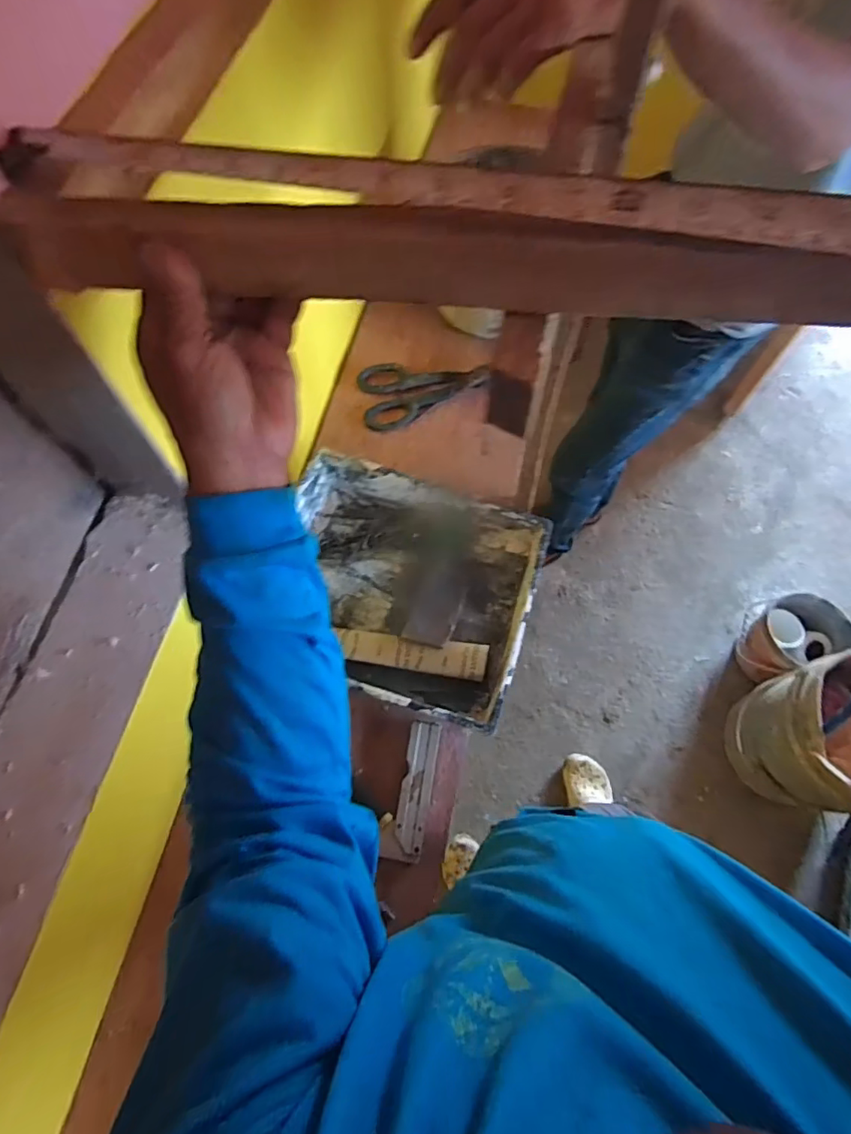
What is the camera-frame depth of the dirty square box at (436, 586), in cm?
69.9
